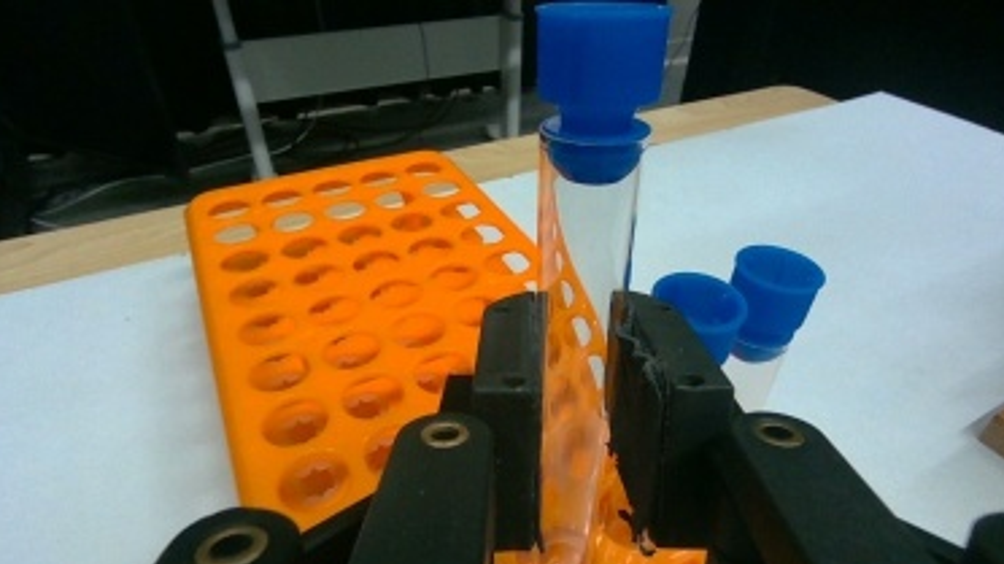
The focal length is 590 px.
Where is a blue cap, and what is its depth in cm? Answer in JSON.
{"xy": [708, 303], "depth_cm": 10.0}
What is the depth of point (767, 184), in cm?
39.4
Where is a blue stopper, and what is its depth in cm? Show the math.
Position in the image: (603, 39)
Opposite edges: (541, 93), (659, 93)
Size in pixels = 659 - 541 = 118 px
True size ~ 1.2 cm
Depth = focal length * true size / size in pixels = 590 * 1.2 / 118 = 6.0 cm
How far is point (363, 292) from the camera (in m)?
0.211
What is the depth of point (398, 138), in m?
1.929
